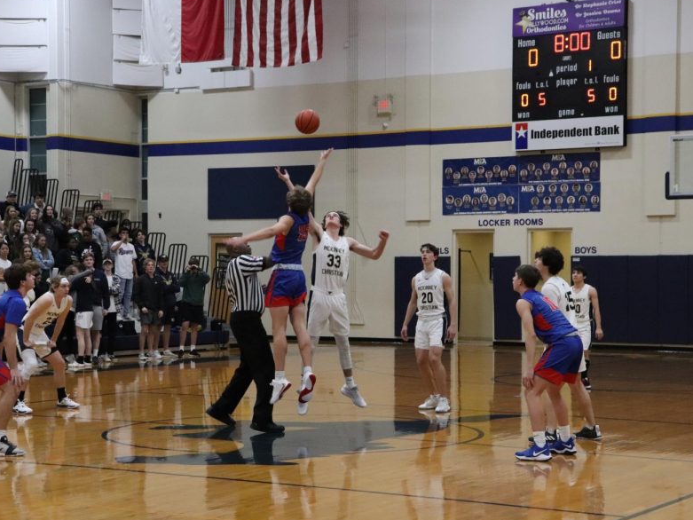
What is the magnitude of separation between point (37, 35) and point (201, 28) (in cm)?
439

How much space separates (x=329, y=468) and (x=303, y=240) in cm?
273

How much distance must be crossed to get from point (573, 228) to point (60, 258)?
455 inches

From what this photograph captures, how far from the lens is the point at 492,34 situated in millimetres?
24120

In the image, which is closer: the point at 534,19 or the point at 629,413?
the point at 629,413

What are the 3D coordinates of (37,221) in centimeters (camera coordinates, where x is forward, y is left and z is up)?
(2093, 650, 81)

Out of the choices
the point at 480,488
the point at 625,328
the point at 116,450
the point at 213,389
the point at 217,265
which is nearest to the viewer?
the point at 480,488

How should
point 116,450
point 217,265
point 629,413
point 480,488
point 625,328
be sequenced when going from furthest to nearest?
point 217,265
point 625,328
point 629,413
point 116,450
point 480,488

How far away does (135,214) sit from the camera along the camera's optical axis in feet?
93.4

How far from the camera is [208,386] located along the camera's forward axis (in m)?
14.7

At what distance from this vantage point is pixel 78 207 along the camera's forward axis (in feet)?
86.2

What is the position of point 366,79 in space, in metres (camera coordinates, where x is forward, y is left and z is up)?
(25.64, -0.52, 4.63)

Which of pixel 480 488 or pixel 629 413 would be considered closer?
pixel 480 488

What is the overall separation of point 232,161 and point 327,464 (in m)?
19.7

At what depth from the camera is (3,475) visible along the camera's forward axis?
7.74 m

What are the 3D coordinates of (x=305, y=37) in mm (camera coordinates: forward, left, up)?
(24128, 987, 5373)

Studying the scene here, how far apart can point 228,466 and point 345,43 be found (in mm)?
19288

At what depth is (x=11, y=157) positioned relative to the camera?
1020 inches

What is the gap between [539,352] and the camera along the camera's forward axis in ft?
72.8

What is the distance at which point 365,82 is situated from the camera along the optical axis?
25.7 metres

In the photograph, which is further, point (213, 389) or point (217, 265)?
point (217, 265)

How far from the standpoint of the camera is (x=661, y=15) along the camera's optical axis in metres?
22.3

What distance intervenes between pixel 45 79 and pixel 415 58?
9.49 m
